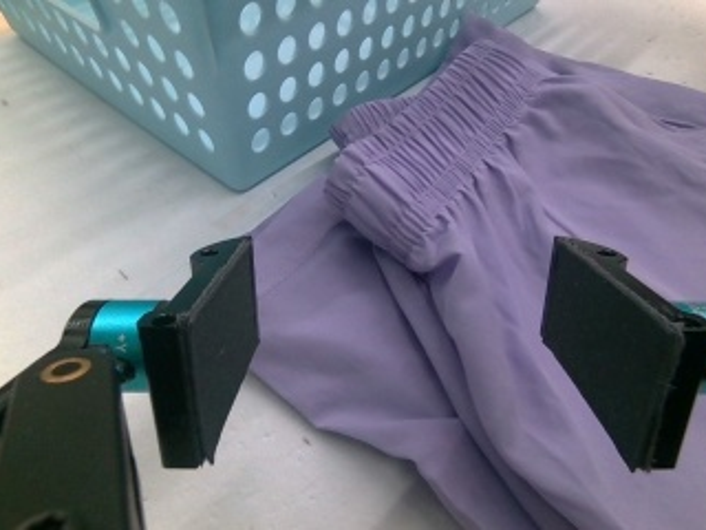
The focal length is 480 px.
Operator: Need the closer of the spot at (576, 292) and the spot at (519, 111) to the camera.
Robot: The spot at (576, 292)
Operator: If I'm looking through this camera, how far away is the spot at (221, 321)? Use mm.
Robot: 84 millimeters
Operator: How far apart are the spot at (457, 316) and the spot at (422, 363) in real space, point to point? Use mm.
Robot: 21 millimeters
